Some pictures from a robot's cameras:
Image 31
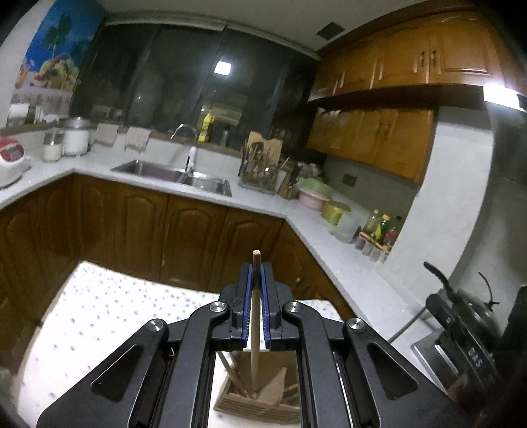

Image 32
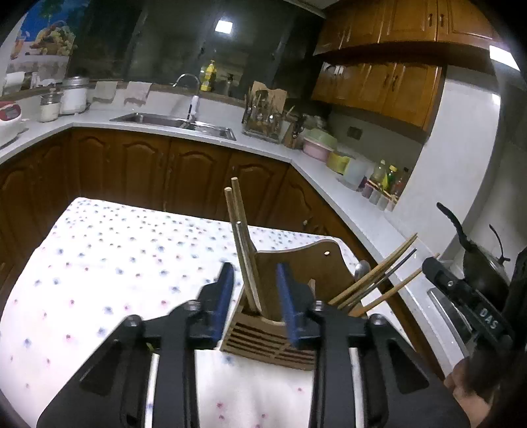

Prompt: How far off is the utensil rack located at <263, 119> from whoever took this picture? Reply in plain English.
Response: 1.356 m.

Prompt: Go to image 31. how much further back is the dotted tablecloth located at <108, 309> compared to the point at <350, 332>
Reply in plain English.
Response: Depth difference is 0.276 m.

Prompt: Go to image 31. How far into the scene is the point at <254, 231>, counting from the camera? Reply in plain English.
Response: The point at <254, 231> sits about 1.281 m away.

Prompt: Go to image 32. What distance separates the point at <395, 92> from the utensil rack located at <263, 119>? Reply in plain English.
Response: Best guess: 0.926 m.

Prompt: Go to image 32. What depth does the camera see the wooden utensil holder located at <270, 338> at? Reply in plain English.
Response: It's 0.197 m away.

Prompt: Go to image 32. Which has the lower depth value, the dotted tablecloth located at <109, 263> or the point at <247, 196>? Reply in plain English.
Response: The dotted tablecloth located at <109, 263>, it seems.

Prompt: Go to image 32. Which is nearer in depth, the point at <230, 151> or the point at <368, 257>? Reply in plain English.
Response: The point at <368, 257> sits closer.

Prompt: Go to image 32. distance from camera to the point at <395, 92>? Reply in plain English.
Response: Approximately 0.709 m.

